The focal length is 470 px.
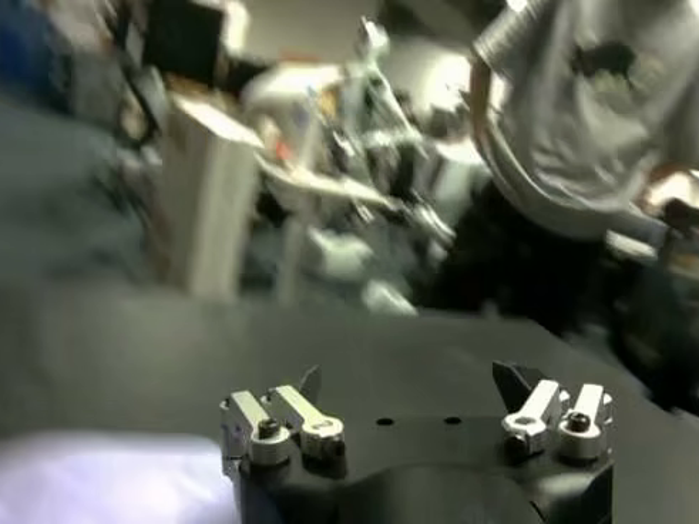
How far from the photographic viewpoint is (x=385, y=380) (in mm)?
450

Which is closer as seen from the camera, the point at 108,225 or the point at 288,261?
the point at 288,261

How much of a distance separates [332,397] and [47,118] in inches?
229.04

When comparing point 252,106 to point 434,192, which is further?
point 252,106

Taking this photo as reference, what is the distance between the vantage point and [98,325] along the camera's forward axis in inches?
15.95

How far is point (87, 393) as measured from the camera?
1.076ft

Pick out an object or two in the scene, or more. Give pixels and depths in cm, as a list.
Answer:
- shirt (64,476): 26.3 cm

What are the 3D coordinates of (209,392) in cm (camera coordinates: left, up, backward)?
(10.5, -9.9, -36.3)

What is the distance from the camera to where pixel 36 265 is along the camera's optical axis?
7.163 feet

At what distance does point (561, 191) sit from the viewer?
1070 mm

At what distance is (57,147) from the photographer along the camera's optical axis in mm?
4189

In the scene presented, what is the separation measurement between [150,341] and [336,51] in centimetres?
685.1

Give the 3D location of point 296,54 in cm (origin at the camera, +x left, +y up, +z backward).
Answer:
(70.4, 281.4, -643.3)

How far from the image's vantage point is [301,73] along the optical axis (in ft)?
8.553

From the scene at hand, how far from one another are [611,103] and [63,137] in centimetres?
488.3

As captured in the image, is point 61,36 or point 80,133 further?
point 61,36

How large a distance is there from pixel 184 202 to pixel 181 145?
7.69 inches

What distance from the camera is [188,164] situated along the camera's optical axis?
52.10 inches
